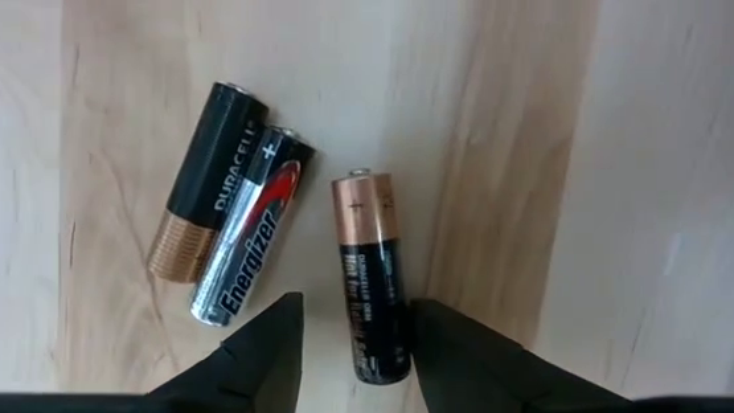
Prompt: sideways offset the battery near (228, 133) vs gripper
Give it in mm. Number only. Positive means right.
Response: -29

